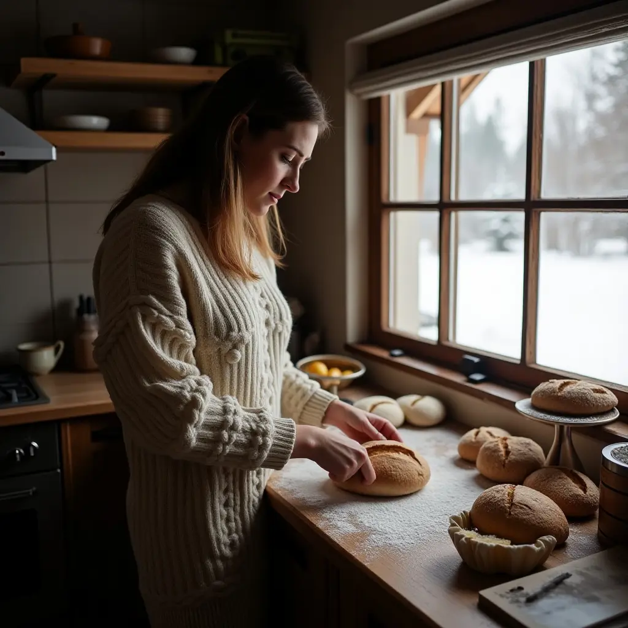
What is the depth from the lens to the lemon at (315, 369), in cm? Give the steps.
Edge pixels: (304, 366), (328, 371)
Real span across the view ≈ 7.1 cm
Span in pixels = √((328 - 304)² + (371 - 366)²) = 25 px
Focal length ≈ 690 px
Depth = focal length · real span / span in pixels = 690 · 7.1 / 25 = 196.0 cm
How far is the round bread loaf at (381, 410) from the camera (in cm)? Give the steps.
Edge pixels: (357, 400), (403, 424)
Real span across the view ≈ 13.2 cm
Span in pixels = √((403 - 357)² + (424 - 400)²) = 52 px
Depth = focal length · real span / span in pixels = 690 · 13.2 / 52 = 175.2 cm
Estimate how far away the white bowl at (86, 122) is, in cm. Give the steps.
Edge pixels: (56, 121), (110, 123)
Real span across the view ≈ 16.0 cm
Span in pixels = √((110 - 56)² + (123 - 121)²) = 54 px
Depth = focal length · real span / span in pixels = 690 · 16.0 / 54 = 204.4 cm
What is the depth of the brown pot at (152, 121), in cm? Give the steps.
Edge pixels: (135, 119), (172, 119)
Real span across the view ≈ 11.3 cm
Span in pixels = 172 - 135 = 37 px
Depth = focal length · real span / span in pixels = 690 · 11.3 / 37 = 210.7 cm
